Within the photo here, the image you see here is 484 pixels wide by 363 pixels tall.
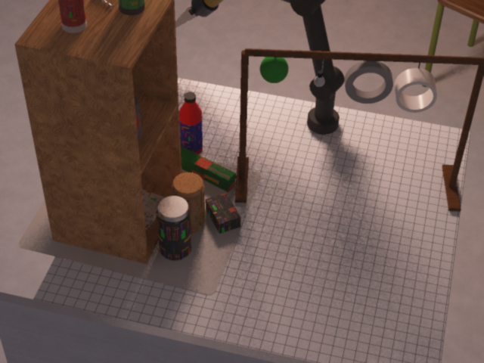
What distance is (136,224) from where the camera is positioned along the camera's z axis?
215.5 cm

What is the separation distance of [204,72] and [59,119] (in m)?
2.178

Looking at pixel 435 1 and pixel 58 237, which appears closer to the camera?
pixel 58 237

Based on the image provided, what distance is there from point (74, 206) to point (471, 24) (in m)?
2.781

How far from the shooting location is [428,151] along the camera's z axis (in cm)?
254.0

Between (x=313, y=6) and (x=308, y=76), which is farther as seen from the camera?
(x=308, y=76)

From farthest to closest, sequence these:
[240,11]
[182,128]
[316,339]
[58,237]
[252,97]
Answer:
[240,11]
[252,97]
[182,128]
[58,237]
[316,339]

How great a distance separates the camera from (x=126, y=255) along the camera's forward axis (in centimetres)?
224.9

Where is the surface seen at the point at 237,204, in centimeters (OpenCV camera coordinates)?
(-1.2, 5.9, 239.0)

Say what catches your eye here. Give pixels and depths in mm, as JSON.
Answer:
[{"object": "jar", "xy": [174, 228], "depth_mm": 2167}]

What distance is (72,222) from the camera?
222.1 centimetres

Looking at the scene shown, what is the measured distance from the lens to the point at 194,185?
223.4 centimetres

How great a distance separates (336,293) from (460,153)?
0.480 meters

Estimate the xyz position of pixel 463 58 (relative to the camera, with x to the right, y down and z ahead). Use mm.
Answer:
(503, -279, 2133)

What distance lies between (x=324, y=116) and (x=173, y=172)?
46.5cm

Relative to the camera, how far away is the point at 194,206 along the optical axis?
224.8 centimetres

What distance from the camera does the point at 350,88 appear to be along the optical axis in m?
2.179

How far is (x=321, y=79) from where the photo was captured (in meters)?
2.185
